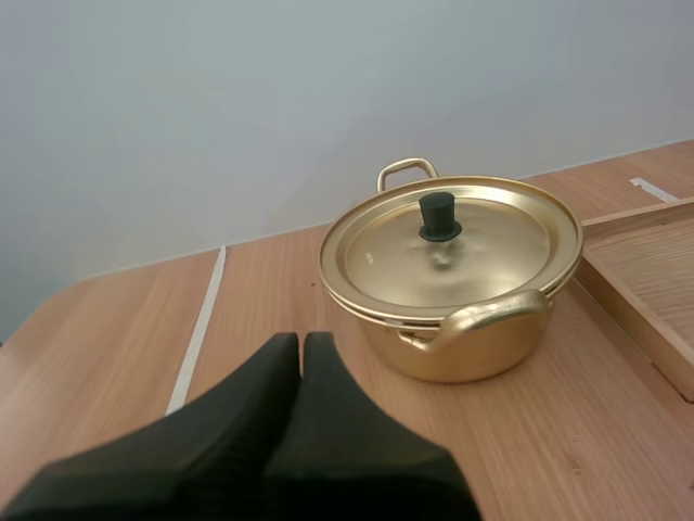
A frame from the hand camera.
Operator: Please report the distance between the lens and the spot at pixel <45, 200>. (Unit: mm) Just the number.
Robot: 453
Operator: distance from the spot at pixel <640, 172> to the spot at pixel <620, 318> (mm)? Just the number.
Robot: 248
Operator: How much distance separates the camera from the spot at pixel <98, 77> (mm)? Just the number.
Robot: 394
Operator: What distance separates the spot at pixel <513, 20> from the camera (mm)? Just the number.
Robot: 401
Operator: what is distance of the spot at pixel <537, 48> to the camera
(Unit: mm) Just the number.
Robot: 417
